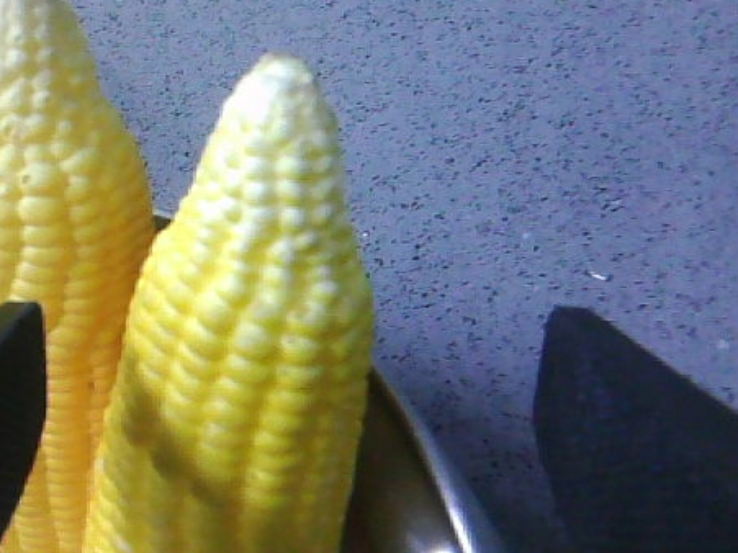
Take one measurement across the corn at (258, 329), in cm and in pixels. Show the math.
Physical size ≈ 3.9 cm
Opposite edges: (131, 307), (371, 349)
Size in pixels = √((371 − 131)² + (349 − 307)²) = 244 px
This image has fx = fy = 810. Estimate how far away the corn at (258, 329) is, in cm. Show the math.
Depth = focal length × physical size ÷ size in pixels = 810 × 3.9 ÷ 244 = 12.9 cm
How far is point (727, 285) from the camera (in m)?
0.296
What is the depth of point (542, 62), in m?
0.380
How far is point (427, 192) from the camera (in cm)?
35.3
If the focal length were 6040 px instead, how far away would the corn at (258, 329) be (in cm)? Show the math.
Depth = focal length × physical size ÷ size in pixels = 6040 × 3.9 ÷ 244 = 96.5 cm
